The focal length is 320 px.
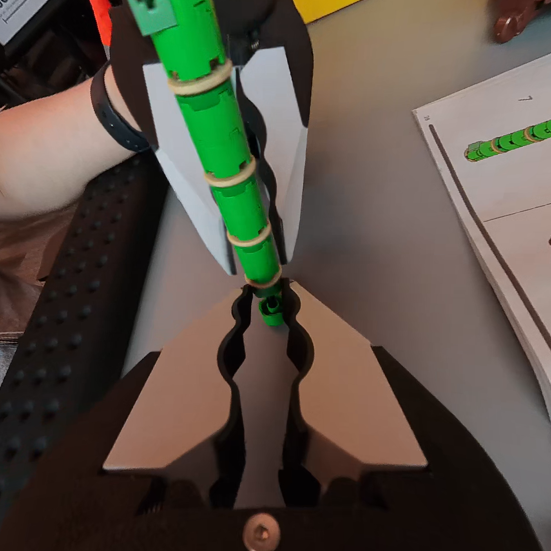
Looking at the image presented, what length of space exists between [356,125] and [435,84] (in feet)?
0.173

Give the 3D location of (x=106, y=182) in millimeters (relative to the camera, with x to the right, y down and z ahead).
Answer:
(-155, -82, 297)

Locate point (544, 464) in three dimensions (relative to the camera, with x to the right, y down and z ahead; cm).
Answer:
(9.1, 6.5, 10.2)

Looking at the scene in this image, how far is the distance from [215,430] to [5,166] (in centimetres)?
35.7

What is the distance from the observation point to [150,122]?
153 millimetres

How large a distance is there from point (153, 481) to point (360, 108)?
258 millimetres

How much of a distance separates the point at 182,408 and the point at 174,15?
0.273 ft

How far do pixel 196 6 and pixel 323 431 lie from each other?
0.302ft

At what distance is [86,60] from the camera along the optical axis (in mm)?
688

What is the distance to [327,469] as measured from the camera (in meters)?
0.064

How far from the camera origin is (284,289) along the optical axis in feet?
0.417

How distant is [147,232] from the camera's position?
0.254 meters

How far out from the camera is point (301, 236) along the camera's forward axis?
0.659ft

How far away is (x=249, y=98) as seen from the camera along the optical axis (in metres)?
0.160

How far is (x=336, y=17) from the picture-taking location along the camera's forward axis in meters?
0.329

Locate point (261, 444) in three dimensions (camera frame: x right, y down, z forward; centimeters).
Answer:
(-0.7, 8.1, 14.0)

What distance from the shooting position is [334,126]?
9.64 inches
